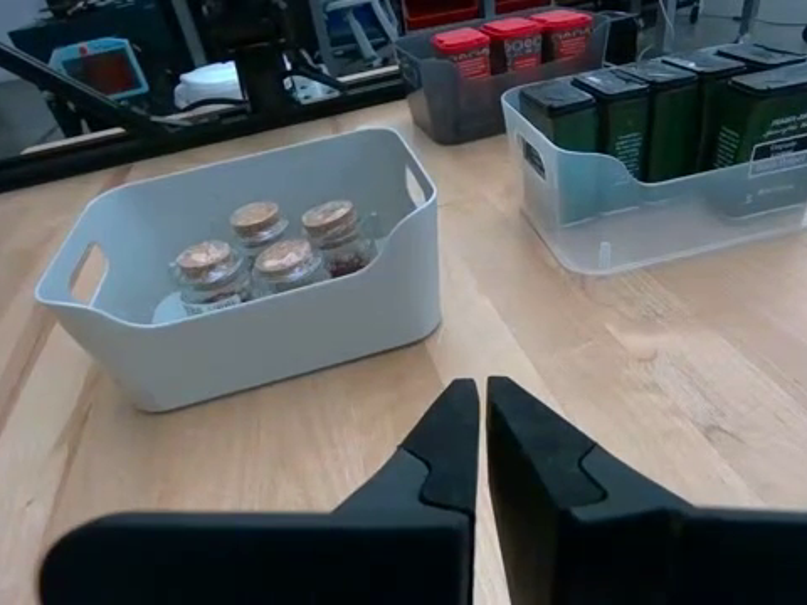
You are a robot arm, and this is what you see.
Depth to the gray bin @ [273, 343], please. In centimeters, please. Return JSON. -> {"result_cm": 27.1}
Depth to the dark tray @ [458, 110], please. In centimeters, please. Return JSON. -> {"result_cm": 51.3}
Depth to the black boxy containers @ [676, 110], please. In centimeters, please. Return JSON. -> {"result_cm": 34.0}
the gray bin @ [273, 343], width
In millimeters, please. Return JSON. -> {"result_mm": 177}
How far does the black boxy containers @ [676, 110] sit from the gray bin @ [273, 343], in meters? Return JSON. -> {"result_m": 0.282}
